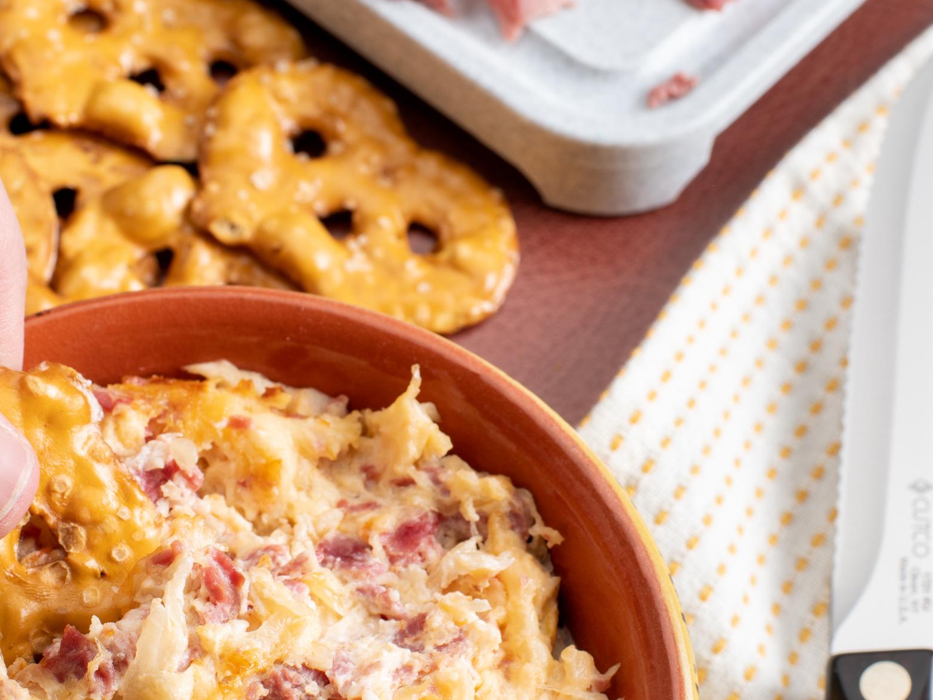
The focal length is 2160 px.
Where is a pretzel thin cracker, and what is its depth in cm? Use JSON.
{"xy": [361, 177], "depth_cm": 31.3}
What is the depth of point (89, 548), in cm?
21.8
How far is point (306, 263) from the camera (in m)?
0.296
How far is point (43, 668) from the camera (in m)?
0.216
